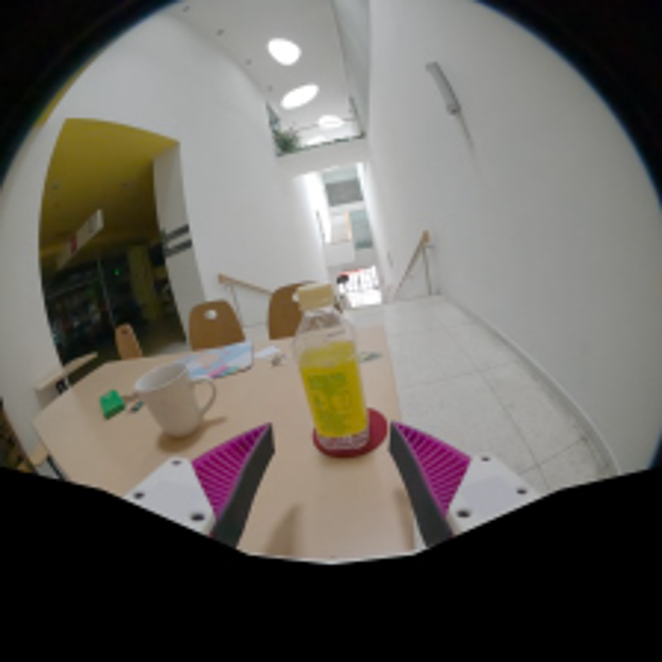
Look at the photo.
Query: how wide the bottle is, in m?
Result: 0.052
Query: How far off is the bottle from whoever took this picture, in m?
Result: 0.229
